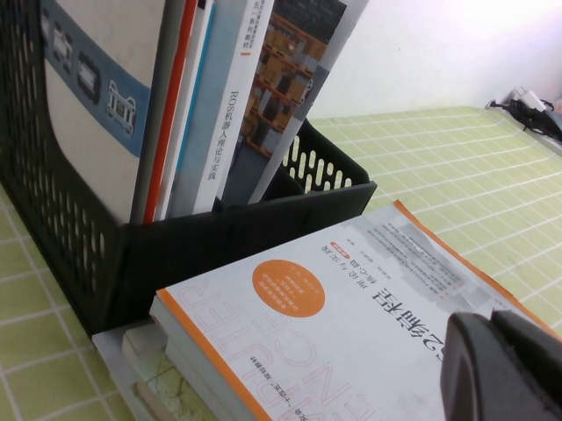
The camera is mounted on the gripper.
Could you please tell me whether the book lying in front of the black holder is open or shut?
It is shut.

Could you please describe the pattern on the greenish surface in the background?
It has a pattern of light lines running across it.

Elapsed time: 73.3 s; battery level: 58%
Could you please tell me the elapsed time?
73.3 s

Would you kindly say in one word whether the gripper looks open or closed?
Closed

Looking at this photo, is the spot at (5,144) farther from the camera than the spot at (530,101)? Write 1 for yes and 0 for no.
0

